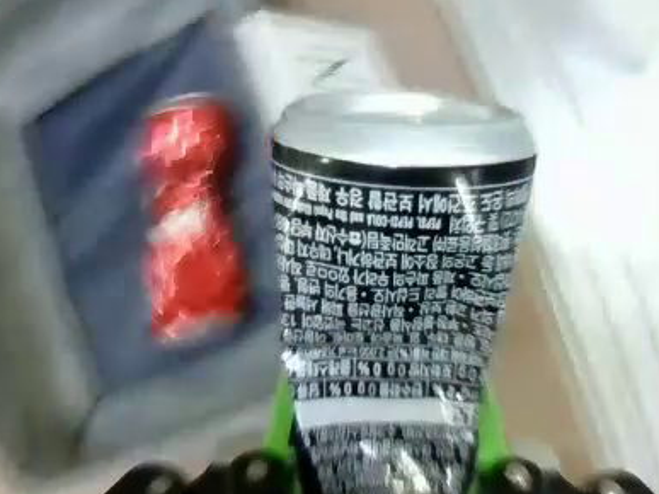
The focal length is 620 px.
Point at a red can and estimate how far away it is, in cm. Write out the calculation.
Location: (196, 280)
Edge pixels: (178, 97), (201, 331)
Size in pixels = √((201 − 178)² + (331 − 97)²) = 235 px
Actual size ≈ 14.8 cm
Depth = focal length × actual size ÷ size in pixels = 620 × 14.8 ÷ 235 = 39.0 cm
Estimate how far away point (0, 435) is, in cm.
31.2
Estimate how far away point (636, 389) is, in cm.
45.7
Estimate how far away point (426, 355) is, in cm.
11.5
